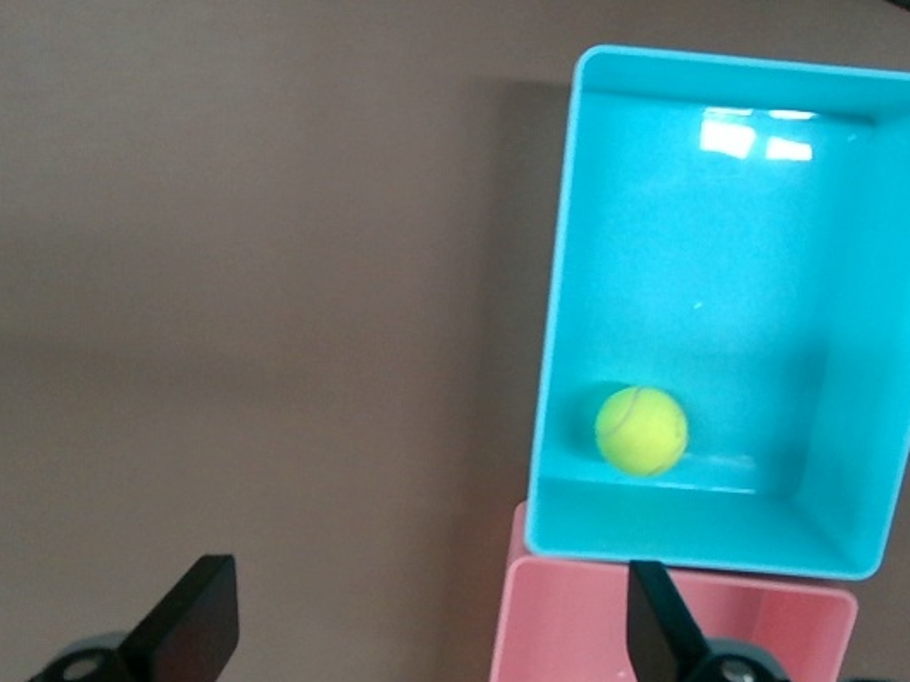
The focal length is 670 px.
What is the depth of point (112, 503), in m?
0.54
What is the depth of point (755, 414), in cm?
52.9
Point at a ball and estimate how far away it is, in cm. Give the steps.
Pixel: (640, 421)
Edges: (595, 431), (686, 431)
Size in the image = 686 − 595 = 91 px
Real size ≈ 6.5 cm
Depth = focal length × real size ÷ size in the image = 670 × 6.5 ÷ 91 = 47.9 cm
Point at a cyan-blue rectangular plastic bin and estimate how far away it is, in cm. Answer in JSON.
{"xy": [762, 217], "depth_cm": 49.5}
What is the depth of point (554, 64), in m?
0.47
